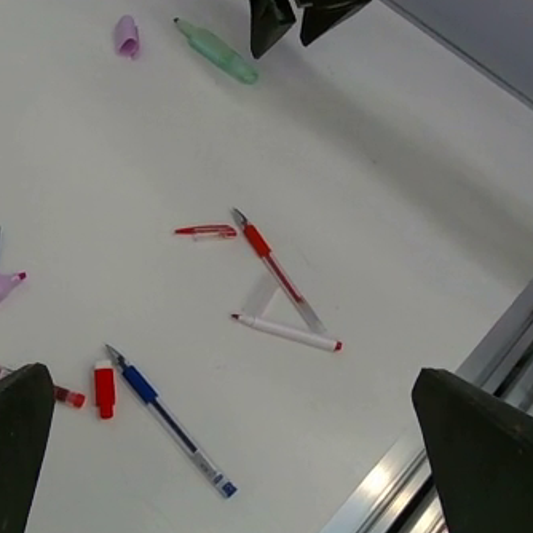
Input: Suppose I mirror this picture across its horizontal axis. Would the red cap at (104, 367) then appear on the right or left?
Output: left
Input: From the camera's view, which side of the red pen at (256, 240) should I push, right or left, to slide it away from the red cap at (104, 367)?
Output: left
Input: Treating the picture as a map oriented with north at the top, which is further south: the red cap at (104, 367) or the red pen at (256, 240)?
Output: the red cap
